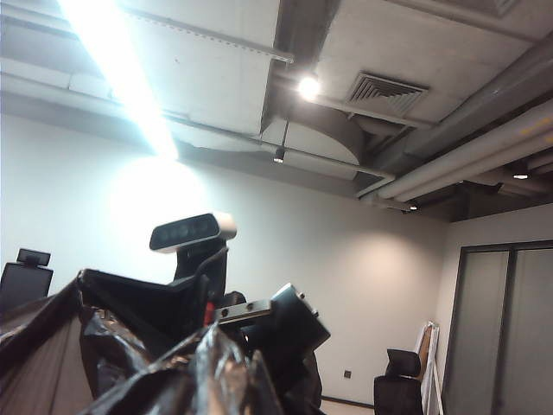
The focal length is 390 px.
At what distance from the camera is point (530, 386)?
350.7 centimetres

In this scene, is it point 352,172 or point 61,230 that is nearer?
point 61,230

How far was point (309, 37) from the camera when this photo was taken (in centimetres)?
294.2

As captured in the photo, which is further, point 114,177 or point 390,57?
point 114,177

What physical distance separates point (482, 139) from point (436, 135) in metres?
0.505

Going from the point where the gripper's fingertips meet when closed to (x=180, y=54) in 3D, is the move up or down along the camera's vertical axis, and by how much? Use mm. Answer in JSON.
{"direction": "up", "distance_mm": 1118}

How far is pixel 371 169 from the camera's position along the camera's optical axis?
170.24 inches

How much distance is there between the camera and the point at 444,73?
2932 millimetres

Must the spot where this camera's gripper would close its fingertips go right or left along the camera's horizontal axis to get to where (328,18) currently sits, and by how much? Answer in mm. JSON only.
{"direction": "right", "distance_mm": 313}

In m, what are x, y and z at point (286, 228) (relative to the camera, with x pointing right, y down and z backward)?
(0.031, 0.247, -4.837)

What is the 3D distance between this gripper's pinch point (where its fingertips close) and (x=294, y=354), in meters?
0.253

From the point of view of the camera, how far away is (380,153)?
15.226ft

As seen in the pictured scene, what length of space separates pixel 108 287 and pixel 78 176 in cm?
473.1

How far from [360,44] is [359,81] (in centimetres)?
47.8

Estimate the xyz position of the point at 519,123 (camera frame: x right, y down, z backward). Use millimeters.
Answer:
(1622, -588, -2712)

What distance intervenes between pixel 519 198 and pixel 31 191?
5.334 metres

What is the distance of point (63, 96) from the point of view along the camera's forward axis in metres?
4.228

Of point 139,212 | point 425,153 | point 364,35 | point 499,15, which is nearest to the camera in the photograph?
point 499,15

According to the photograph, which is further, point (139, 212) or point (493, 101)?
point (139, 212)

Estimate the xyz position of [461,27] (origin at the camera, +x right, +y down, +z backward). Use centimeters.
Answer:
(111.0, -113.3, -246.0)

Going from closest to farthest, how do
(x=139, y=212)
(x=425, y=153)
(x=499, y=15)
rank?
(x=499, y=15), (x=425, y=153), (x=139, y=212)

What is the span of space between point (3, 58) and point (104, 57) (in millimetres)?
1710

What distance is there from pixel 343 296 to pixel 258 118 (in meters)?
2.403

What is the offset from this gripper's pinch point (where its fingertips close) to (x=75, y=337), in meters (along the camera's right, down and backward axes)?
(-0.110, 0.036, -0.130)

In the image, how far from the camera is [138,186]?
453.9 centimetres

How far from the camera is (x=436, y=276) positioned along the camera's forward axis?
5114 millimetres

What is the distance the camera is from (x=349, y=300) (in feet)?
15.611
